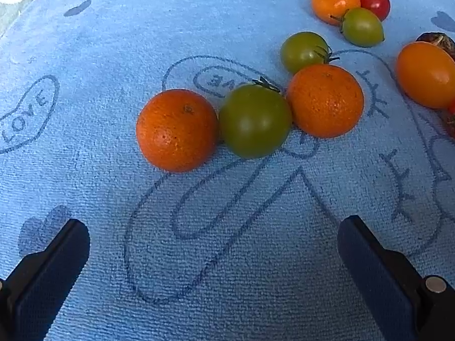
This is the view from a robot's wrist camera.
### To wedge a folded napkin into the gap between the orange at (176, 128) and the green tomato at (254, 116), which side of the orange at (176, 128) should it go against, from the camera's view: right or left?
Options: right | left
right

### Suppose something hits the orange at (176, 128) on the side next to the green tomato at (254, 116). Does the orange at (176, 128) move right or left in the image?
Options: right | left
left

